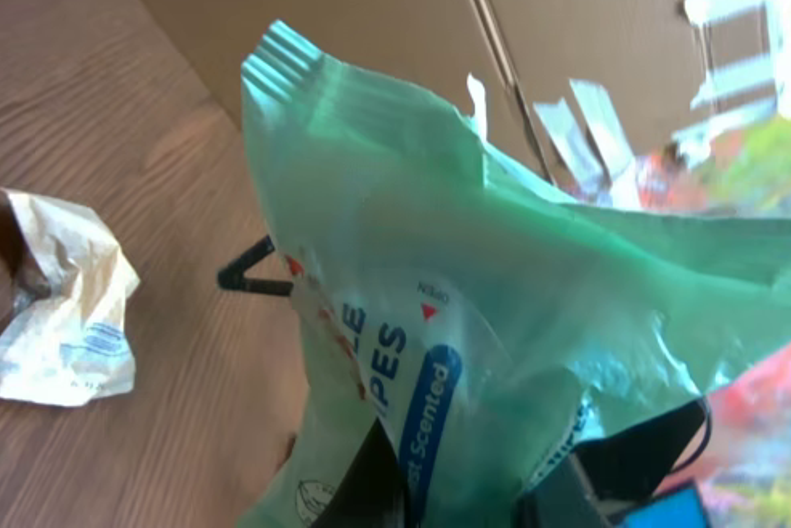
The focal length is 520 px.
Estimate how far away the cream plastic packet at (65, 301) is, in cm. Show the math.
True size ≈ 15.8 cm
Opposite edges: (50, 404), (80, 205)
Size in pixels = √((80 − 50)² + (404 − 205)²) = 201 px
Depth = focal length × true size ÷ size in pixels = 520 × 15.8 ÷ 201 = 40.9 cm
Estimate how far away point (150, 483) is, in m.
0.468
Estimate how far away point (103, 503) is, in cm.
42.2
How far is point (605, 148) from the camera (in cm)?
99.7
